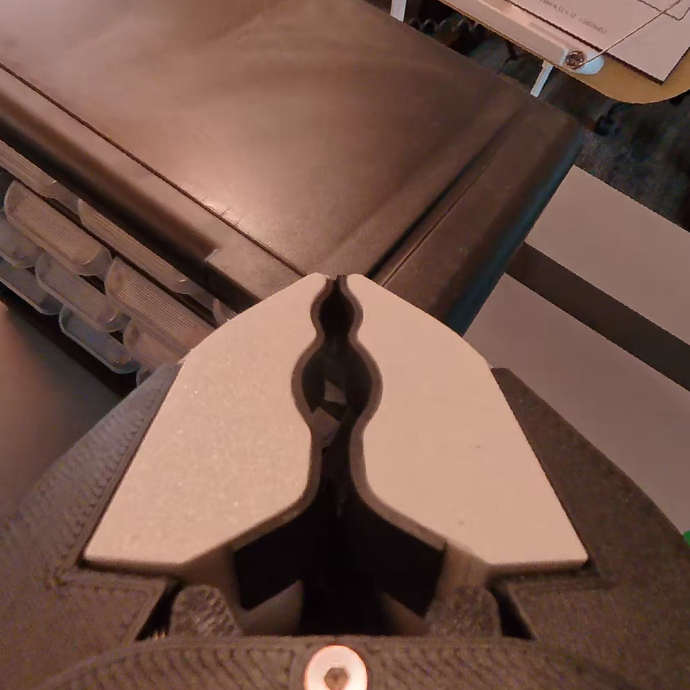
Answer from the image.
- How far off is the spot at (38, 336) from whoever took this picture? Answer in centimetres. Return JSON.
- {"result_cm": 35}
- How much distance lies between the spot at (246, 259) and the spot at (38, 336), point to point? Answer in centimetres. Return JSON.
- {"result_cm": 27}
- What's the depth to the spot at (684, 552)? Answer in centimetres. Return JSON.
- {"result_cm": 7}
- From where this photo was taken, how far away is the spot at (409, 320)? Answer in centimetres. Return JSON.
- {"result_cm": 11}
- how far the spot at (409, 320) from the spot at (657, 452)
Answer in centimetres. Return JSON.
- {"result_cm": 37}
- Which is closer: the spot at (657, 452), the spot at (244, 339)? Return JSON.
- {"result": "spot at (244, 339)"}
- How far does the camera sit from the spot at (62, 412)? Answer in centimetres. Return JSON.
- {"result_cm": 33}
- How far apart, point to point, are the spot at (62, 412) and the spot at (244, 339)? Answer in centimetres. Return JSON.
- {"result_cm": 28}
